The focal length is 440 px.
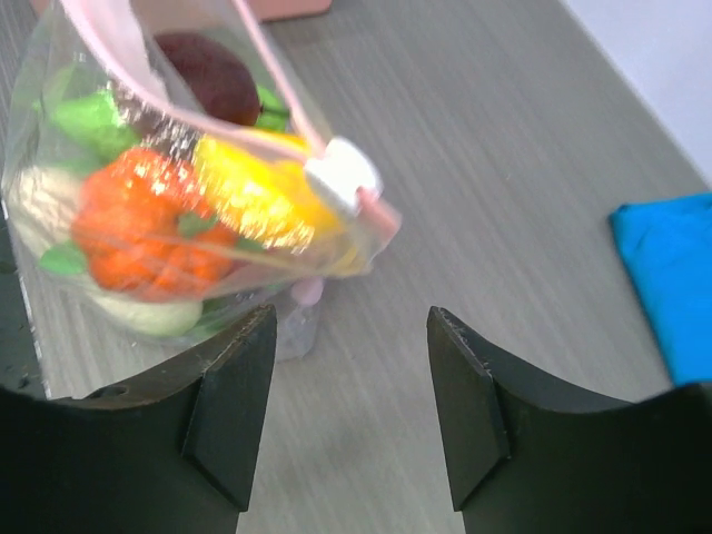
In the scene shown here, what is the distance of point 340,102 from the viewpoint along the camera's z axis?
1.449 feet

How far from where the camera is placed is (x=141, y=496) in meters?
0.064

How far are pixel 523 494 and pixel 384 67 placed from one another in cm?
48.0

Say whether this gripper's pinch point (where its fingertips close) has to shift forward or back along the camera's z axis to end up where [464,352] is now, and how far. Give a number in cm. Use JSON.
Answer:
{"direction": "back", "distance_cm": 4.8}

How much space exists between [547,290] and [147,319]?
337 mm

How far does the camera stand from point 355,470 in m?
0.307

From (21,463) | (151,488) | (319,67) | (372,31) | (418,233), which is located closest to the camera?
(21,463)

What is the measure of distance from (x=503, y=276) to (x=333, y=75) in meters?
0.269

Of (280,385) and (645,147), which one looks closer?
(280,385)

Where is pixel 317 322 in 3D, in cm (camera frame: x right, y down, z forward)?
(-3.2, 4.4, 34.4)

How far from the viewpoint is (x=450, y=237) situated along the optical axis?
0.405 metres

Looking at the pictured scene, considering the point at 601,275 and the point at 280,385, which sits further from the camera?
the point at 601,275

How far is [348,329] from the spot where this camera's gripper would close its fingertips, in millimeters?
201

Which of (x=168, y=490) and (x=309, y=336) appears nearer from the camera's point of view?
(x=168, y=490)

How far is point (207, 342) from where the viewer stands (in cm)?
11.0

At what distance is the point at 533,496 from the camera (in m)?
0.066

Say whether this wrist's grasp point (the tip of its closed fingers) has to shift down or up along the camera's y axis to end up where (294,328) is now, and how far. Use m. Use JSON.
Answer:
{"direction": "down", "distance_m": 0.030}

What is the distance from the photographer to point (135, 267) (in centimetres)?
20.5

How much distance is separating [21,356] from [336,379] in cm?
21.8

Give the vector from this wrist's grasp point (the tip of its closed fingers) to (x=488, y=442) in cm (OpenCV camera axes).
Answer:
(2.7, 1.5, -6.9)

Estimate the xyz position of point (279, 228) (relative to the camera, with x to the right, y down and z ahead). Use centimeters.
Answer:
(-3.6, -1.7, 20.1)

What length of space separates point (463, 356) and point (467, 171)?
37.1 cm

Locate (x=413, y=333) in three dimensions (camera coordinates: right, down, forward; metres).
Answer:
(0.046, 0.055, 0.358)

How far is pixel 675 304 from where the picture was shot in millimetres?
410

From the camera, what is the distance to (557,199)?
0.454 metres

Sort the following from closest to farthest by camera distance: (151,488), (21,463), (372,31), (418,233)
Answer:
1. (21,463)
2. (151,488)
3. (418,233)
4. (372,31)

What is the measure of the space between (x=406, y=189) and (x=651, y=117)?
1.212ft
